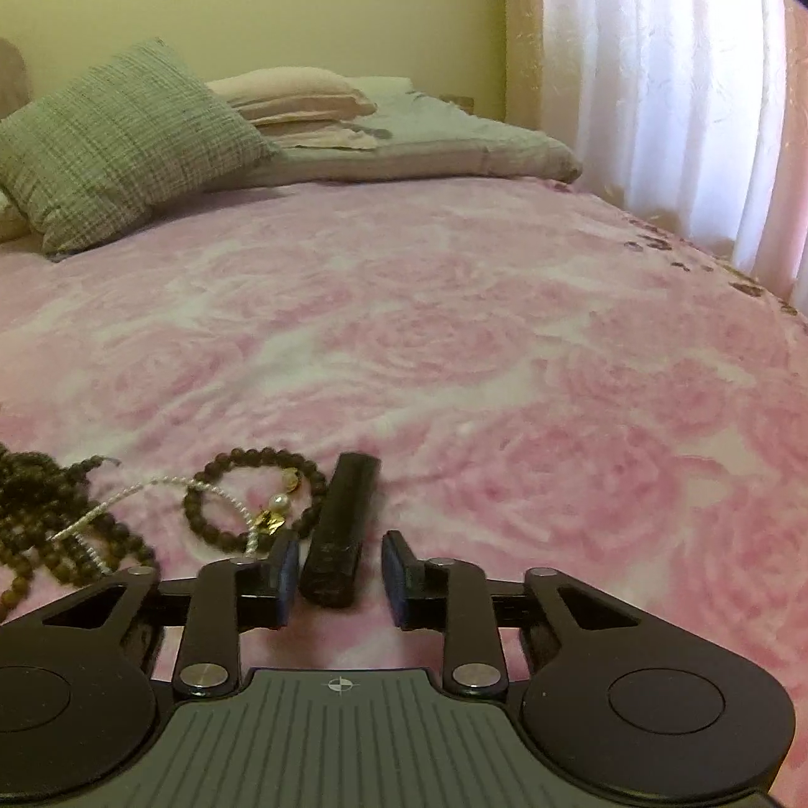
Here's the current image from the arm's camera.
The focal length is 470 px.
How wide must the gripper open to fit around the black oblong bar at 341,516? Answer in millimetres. Something like 18 millimetres.
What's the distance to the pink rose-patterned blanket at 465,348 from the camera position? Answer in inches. 11.9 inches or so.
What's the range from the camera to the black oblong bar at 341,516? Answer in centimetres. Looks like 17.2 centimetres.
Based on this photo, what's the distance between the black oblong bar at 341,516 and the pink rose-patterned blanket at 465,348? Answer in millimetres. Estimated: 179 millimetres.
